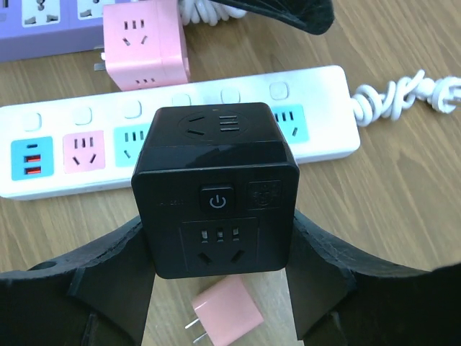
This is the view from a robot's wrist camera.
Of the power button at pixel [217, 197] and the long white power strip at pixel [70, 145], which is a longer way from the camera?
The long white power strip, by depth.
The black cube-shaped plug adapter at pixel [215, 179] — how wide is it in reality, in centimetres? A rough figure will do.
I'd put it at 6 centimetres.
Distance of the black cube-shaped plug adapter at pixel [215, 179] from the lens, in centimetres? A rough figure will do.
Estimated at 10 centimetres.
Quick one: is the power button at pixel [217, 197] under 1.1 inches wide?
yes
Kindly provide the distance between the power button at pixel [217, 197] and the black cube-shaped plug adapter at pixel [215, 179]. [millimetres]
Close to 7 millimetres.
